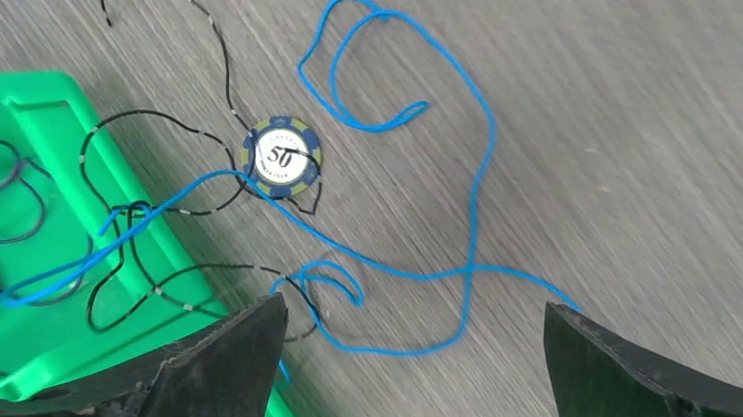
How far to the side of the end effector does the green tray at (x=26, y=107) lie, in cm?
15.9 centimetres left.
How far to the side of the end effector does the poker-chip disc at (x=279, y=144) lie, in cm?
6.8 centimetres left.
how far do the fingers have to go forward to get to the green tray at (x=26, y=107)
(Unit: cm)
8.8 centimetres.
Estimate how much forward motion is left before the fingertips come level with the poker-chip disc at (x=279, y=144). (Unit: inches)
4.4 inches.
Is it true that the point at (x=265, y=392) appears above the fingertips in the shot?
No.
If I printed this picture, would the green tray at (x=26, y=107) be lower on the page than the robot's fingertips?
No.
